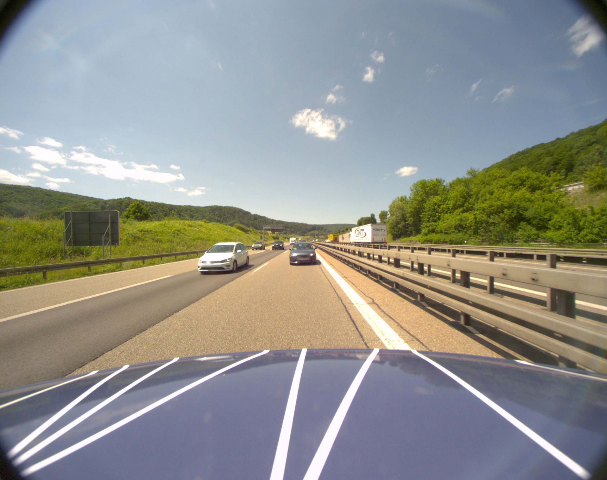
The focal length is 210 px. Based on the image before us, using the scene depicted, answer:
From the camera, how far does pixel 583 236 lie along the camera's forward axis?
1797cm

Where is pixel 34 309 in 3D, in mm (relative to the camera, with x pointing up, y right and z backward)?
(-1863, -7570, -5977)

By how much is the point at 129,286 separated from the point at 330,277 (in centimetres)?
839

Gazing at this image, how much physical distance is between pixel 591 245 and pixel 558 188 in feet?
59.4

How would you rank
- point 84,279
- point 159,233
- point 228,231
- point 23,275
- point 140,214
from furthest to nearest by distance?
point 228,231, point 140,214, point 159,233, point 84,279, point 23,275

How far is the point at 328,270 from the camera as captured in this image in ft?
37.4

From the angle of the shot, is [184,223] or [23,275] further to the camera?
[184,223]

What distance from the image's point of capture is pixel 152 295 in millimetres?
7053

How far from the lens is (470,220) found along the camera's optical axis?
97.7 feet

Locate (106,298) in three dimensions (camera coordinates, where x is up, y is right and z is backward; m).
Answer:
(-1.81, -6.41, -6.91)

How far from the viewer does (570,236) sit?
1885 centimetres

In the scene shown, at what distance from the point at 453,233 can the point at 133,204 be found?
5800 centimetres

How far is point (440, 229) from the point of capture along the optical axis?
35.7m

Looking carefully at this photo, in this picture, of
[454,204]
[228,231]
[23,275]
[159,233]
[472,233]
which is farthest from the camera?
[228,231]

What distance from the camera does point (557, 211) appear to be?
2131 cm

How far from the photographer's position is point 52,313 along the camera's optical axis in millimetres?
5494

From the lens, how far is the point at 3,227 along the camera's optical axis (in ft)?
42.4

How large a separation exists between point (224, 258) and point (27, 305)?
6.14 meters

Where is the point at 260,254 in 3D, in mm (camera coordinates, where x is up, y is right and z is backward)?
(-1510, -5367, -25619)

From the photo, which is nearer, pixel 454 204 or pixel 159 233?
pixel 159 233

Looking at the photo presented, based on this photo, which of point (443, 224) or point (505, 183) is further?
point (443, 224)

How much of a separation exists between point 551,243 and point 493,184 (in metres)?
16.2

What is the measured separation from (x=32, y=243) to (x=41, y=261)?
1821 mm
